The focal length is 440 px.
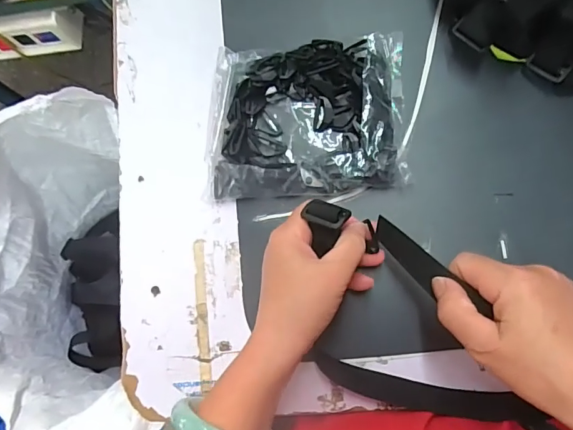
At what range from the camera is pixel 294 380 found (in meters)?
0.37

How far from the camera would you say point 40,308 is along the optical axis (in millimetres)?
651

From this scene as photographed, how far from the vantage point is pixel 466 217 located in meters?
0.37

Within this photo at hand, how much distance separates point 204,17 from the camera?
43.1 cm

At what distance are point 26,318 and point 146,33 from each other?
0.42m

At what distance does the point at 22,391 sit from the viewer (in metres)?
0.51

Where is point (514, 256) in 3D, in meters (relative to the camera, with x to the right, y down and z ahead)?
(0.190, 0.035, 0.356)

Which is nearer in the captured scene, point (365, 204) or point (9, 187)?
point (365, 204)

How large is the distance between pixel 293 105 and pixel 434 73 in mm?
131

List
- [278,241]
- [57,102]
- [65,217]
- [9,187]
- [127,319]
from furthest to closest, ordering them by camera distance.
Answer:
[65,217]
[9,187]
[57,102]
[127,319]
[278,241]

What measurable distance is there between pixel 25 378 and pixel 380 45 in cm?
52.7

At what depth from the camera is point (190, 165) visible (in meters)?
0.41

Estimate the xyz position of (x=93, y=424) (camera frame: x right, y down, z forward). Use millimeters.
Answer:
(-208, 227, 487)

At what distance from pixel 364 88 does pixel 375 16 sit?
1.727 ft

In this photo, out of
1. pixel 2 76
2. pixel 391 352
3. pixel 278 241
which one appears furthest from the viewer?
pixel 2 76

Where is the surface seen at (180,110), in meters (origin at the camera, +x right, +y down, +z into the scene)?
(-0.099, -0.099, 0.421)

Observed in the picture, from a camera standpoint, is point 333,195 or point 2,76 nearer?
point 333,195

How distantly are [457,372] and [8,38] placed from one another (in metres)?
0.57

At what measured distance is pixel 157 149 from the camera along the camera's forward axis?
1.387 feet

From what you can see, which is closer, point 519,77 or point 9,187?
point 519,77

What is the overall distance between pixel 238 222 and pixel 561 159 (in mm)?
283

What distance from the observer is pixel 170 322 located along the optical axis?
398 millimetres

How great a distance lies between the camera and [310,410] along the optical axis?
0.36 metres
